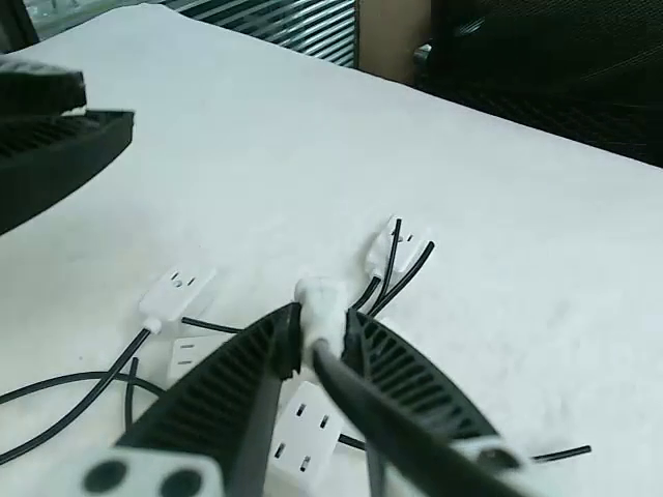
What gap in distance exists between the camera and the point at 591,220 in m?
0.341

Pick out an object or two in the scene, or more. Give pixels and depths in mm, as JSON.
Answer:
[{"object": "plug", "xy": [316, 295], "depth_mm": 126}]

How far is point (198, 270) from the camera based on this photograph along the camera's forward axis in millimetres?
300

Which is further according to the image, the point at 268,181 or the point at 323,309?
the point at 268,181

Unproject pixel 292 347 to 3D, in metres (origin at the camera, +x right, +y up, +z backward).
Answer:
(-0.013, -0.025, -0.120)

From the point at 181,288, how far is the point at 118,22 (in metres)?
0.430

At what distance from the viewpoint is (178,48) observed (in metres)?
0.512

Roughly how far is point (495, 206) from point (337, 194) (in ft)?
0.391

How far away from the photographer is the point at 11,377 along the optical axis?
25.1 cm

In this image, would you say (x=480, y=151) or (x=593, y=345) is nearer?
(x=593, y=345)

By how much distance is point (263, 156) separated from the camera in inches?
15.19

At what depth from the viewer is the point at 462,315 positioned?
11.16 inches

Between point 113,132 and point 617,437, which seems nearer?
point 113,132

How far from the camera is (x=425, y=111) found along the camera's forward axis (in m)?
0.436

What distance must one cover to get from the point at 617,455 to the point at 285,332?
0.670ft

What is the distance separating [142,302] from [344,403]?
0.222 m

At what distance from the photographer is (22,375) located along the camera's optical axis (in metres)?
0.252

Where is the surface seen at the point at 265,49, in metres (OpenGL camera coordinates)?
(-0.085, 0.219, -0.513)
